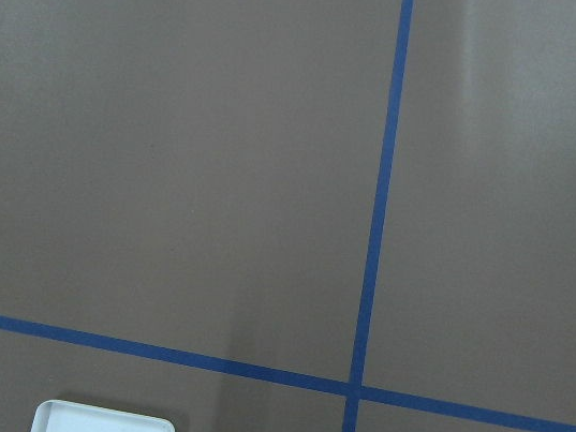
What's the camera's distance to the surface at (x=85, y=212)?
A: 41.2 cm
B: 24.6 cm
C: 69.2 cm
A
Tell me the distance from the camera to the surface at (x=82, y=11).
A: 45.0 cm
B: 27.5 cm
A
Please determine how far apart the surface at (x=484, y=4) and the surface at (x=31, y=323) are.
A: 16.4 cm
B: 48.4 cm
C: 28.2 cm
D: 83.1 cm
B
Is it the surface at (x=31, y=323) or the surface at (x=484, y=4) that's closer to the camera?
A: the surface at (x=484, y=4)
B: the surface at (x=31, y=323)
B
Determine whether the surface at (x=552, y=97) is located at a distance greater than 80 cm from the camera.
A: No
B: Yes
A
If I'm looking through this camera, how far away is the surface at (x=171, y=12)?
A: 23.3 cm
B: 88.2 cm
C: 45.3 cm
C
